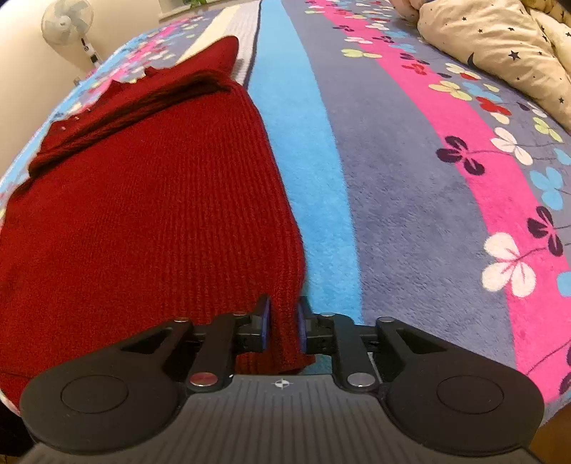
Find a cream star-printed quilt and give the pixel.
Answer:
[500,46]

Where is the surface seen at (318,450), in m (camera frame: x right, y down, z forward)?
(0.007, 0.038, 0.037)

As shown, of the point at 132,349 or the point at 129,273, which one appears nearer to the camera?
the point at 132,349

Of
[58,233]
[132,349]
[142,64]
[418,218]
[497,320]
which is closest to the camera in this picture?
[132,349]

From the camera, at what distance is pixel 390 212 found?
205 mm

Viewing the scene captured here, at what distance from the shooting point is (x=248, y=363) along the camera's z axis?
0.427ft

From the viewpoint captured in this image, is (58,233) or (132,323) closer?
(132,323)

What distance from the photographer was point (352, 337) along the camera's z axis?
7.9 centimetres

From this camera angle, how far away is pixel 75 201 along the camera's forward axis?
259 millimetres

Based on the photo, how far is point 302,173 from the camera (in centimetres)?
24.0

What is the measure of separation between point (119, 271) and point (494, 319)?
0.28 metres

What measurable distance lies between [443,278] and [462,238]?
44 millimetres

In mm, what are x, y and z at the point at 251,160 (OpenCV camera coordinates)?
(-28, -73, 237)

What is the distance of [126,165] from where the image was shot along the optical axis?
0.904 ft

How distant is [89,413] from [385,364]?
0.08 metres

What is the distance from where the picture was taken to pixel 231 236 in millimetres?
177

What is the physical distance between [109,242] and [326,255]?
18.8 cm

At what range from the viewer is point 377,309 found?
168 millimetres
